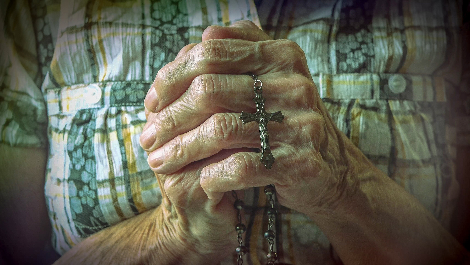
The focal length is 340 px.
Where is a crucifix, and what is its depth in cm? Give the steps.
Location: (262, 122)
Edge pixels: (255, 75), (269, 169)
Span in the image = √((269 - 255)² + (169 - 75)²) = 95 px
Actual span ≈ 5.1 cm
Distance from the camera = focal length · actual span / span in the image = 340 · 5.1 / 95 = 18.3 cm
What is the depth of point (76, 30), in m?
0.267
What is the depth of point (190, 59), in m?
0.193
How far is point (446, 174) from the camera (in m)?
0.255
